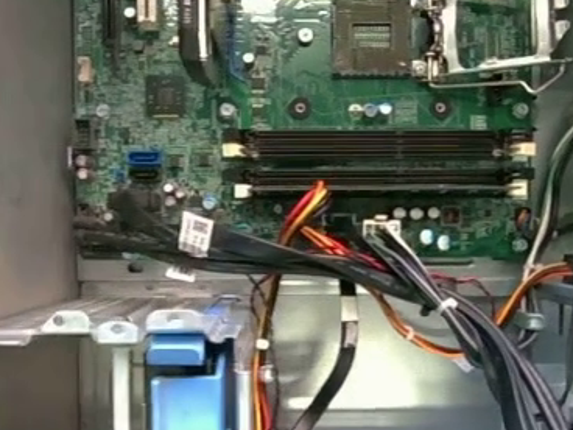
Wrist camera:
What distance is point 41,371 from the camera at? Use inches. 11.2
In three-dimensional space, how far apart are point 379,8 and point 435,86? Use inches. 2.0
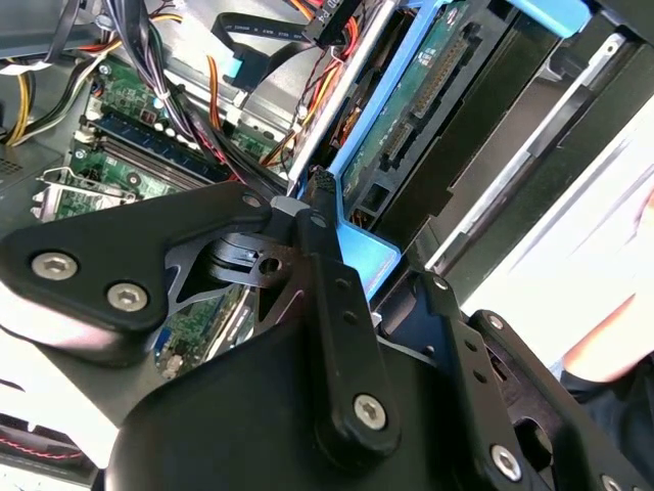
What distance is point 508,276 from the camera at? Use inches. 16.0
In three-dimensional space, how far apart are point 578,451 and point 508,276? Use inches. 13.8
